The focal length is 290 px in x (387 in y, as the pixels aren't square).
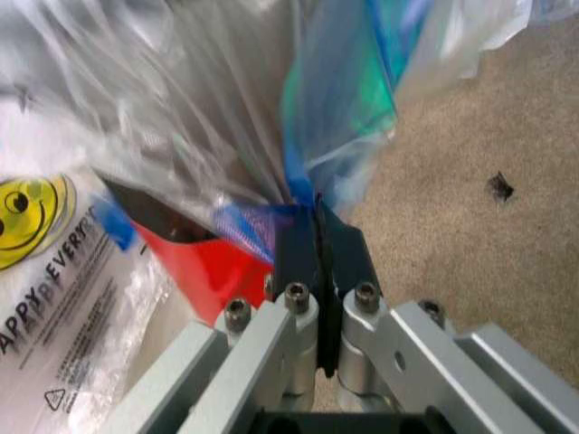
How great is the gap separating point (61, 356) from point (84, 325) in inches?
1.36

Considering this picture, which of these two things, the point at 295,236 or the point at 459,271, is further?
the point at 459,271

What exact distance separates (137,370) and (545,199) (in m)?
0.55

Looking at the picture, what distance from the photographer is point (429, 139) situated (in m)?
0.54

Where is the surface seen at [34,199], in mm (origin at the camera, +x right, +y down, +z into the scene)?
(-301, -18, 346)

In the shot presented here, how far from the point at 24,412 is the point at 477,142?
2.077ft

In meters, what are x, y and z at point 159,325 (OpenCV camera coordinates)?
(-0.194, 0.120, 0.444)

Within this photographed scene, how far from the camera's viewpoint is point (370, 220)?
21.14 inches

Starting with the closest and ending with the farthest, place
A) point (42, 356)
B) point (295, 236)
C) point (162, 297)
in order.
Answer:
point (295, 236) < point (42, 356) < point (162, 297)

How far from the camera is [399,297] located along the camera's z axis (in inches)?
16.78

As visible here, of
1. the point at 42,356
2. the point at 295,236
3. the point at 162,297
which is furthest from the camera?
the point at 162,297

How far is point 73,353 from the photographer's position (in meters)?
0.33

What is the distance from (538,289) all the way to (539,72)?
0.30 metres

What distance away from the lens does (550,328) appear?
0.30 meters

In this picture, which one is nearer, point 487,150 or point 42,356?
point 42,356

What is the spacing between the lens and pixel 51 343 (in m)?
0.32

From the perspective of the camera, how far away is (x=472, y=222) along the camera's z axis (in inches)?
16.15

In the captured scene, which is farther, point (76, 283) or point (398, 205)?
point (398, 205)

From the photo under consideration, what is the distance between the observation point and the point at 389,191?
542 millimetres

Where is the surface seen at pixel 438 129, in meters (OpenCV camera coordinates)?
(0.276, -0.123, 0.538)

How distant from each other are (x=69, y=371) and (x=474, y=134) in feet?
2.02

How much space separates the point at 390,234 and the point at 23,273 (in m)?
0.49

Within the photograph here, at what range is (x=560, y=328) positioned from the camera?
29.6 centimetres
